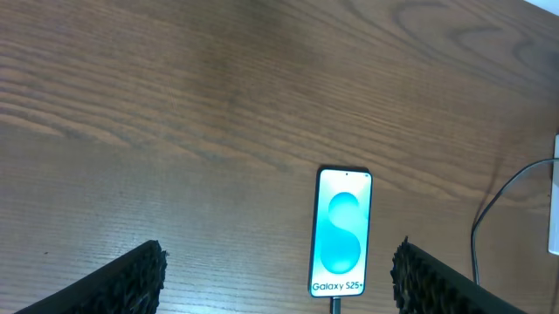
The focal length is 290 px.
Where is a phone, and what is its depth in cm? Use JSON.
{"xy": [344, 182], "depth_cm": 35.5}
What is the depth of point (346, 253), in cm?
35.0
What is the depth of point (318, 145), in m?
0.354
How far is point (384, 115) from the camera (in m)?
0.385
